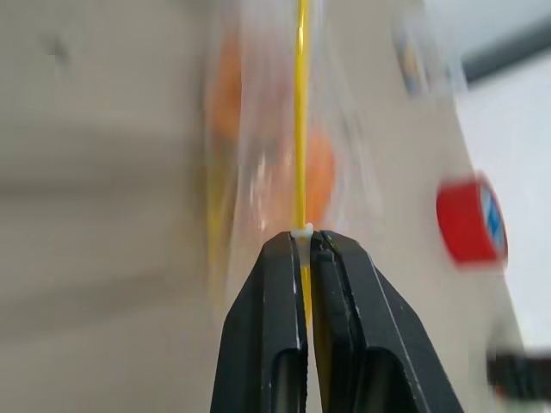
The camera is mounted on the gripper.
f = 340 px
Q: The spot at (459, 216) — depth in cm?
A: 39.0 cm.
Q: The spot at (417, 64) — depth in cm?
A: 43.6 cm.
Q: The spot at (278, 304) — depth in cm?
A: 6.4 cm.
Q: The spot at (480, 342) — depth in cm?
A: 41.0 cm.
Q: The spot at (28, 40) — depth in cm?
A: 12.3 cm.
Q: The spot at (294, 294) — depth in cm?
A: 6.6 cm.
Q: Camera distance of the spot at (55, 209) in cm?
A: 11.7 cm.
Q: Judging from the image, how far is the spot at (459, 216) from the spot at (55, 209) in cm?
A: 40.2 cm.
